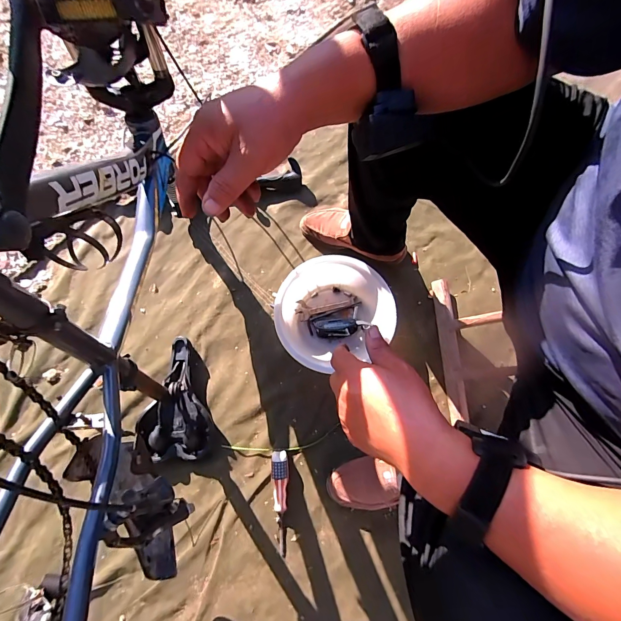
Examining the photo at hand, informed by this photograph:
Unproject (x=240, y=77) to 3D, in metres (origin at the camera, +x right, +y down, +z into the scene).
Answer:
(-0.200, -0.671, 0.951)

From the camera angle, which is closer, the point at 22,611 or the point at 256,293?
the point at 22,611

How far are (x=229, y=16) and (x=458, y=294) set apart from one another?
107.1 centimetres

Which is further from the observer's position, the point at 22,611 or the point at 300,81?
the point at 22,611

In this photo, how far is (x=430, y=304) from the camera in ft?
2.539

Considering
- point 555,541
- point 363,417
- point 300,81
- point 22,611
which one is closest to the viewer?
point 555,541

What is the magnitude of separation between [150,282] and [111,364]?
0.387m

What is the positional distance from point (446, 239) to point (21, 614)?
95.1cm

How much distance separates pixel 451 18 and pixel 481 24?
24mm

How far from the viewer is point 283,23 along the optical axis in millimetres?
994

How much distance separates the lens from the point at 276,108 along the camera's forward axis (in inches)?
10.22

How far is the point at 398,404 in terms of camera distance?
0.912 ft

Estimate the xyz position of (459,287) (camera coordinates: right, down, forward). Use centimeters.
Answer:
(35.7, -5.6, 79.3)

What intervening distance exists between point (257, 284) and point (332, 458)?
41.7 centimetres

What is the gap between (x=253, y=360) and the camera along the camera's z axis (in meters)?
0.735

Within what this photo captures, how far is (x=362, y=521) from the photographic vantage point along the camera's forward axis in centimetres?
65.8

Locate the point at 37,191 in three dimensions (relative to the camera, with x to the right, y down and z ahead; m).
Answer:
(-0.268, -0.116, 0.325)

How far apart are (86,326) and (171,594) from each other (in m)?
0.561

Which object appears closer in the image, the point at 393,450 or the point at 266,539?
the point at 393,450

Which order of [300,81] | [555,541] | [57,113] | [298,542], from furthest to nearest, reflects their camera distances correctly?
[57,113] > [298,542] > [300,81] > [555,541]

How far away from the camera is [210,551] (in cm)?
63.7

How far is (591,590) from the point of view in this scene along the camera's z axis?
0.203 metres

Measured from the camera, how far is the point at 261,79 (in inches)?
37.27
